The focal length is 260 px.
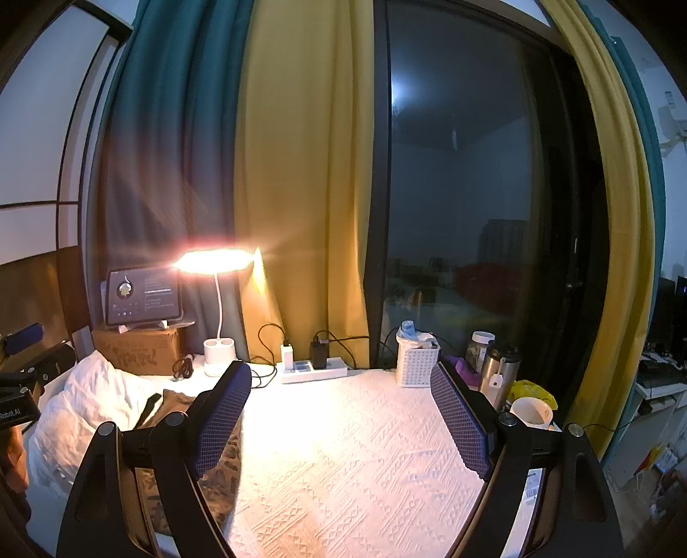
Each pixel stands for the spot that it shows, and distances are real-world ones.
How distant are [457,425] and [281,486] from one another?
39.9 cm

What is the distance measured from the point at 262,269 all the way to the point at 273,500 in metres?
0.488

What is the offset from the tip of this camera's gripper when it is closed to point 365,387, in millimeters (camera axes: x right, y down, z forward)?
(62, 198, 524)

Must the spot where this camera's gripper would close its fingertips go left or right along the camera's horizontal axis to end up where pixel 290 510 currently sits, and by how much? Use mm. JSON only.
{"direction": "left", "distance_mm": 78}

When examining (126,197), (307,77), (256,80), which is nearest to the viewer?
(256,80)

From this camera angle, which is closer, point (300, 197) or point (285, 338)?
point (300, 197)

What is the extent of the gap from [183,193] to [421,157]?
64.3 centimetres

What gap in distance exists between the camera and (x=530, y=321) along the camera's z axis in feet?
2.930

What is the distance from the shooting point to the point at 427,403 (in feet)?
1.890

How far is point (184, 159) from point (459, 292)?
881 mm

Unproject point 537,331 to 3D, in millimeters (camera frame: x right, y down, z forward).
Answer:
(798, 142, 858)

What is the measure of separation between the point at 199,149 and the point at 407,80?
597 millimetres

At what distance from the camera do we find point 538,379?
806mm

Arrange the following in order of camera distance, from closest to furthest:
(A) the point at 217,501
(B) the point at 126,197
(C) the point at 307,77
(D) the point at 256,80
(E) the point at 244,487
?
(A) the point at 217,501
(E) the point at 244,487
(D) the point at 256,80
(C) the point at 307,77
(B) the point at 126,197

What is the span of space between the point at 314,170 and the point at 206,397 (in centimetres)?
60.6

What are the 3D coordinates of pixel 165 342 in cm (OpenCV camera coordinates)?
(-45.7, 12.1, 57.8)

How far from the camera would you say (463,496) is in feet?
1.009

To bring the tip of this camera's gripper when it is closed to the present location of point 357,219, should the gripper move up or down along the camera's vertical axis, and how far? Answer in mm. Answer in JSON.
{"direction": "up", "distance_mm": 202}

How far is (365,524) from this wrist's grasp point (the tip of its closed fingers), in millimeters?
335

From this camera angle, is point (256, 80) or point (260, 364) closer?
point (256, 80)

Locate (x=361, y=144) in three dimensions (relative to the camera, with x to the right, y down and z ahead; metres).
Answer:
(0.044, -0.323, 0.501)

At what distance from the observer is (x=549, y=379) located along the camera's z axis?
0.763 meters

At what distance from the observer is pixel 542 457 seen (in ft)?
0.177

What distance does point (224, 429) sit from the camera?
0.265ft

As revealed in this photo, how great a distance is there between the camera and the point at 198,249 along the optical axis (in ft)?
1.914

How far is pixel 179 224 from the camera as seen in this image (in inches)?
22.75

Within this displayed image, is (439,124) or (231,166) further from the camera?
(439,124)
